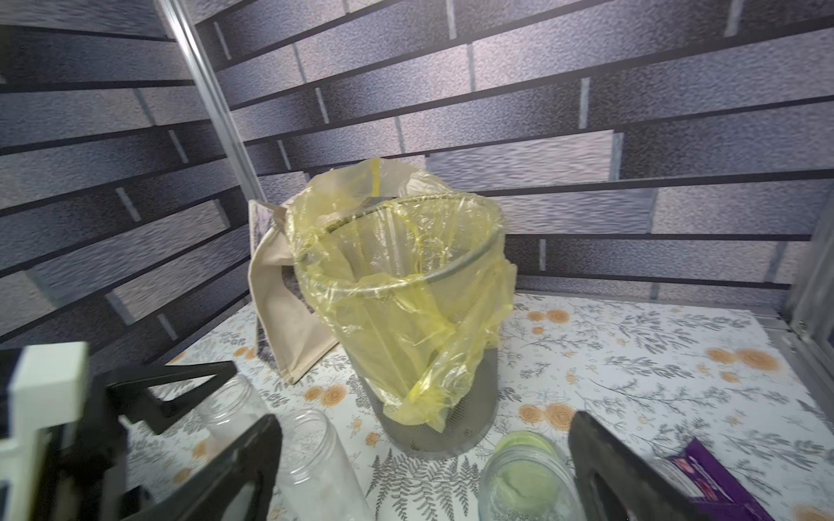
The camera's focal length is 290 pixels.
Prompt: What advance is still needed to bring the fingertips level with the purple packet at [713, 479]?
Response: 4.2 inches along the approach axis.

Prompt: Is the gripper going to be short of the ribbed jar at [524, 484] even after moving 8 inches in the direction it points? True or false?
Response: false

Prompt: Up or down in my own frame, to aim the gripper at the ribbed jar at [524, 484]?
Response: You'd move down.

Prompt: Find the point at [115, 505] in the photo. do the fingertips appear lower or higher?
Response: In the photo, the fingertips appear higher than the point at [115, 505].

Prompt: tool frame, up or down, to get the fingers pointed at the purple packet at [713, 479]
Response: You'd move down.

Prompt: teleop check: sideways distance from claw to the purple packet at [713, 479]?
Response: 11.3 inches to the right, more or less.

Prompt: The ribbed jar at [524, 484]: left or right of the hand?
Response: Hmm, right.

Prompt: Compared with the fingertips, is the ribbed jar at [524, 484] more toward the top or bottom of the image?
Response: The ribbed jar at [524, 484] is nearer the bottom of the image than the fingertips.

